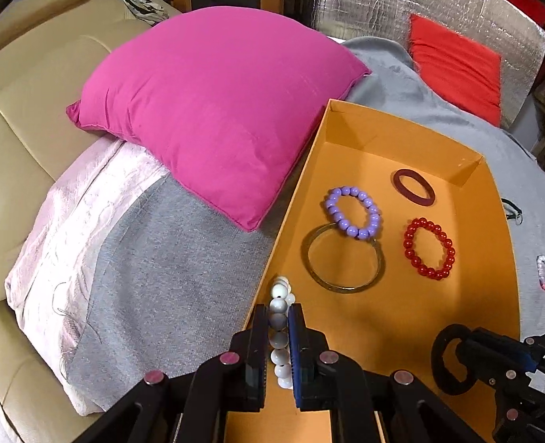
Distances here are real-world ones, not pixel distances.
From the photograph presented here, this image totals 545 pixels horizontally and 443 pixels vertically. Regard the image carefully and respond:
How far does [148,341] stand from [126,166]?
239 millimetres

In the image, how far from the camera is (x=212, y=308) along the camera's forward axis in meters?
0.17

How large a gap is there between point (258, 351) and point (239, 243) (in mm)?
128

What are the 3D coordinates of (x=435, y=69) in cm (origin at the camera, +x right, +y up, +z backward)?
(54.2, 53.5, -56.0)

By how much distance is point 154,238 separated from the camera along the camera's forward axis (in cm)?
20.6

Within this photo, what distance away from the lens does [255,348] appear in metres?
0.08

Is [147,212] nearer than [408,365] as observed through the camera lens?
No

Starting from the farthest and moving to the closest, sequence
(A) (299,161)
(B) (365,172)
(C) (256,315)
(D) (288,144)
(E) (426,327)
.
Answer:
(B) (365,172) → (A) (299,161) → (D) (288,144) → (E) (426,327) → (C) (256,315)

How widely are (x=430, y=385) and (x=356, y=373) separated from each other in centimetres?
13.5

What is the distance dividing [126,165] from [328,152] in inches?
10.51

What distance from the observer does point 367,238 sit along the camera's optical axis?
0.20 meters

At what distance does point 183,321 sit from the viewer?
0.17 m

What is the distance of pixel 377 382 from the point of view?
0.204ft

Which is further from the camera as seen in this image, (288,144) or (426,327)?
(288,144)

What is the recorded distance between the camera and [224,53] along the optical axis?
0.722ft

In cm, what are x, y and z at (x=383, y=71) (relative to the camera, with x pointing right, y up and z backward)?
(24.4, 34.6, -42.9)

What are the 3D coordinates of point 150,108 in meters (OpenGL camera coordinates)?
(-0.117, 0.113, -0.197)

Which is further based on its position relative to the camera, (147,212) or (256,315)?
(147,212)

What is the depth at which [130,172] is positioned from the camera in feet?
0.87

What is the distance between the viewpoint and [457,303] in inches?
6.33

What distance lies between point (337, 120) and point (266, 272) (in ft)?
0.67

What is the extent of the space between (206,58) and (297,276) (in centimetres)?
24.0

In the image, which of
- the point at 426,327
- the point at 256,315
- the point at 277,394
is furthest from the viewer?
the point at 426,327
